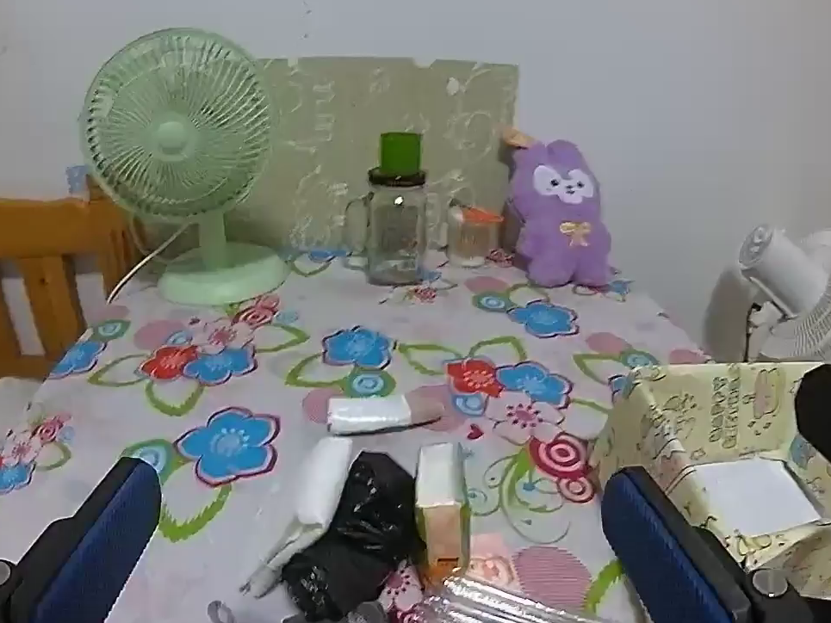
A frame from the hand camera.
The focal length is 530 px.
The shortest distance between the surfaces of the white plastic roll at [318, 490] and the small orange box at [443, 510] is 4 cm.
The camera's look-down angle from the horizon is 26°.
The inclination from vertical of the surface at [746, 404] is 8°.
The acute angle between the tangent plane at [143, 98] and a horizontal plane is 83°.
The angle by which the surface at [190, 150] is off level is 79°.
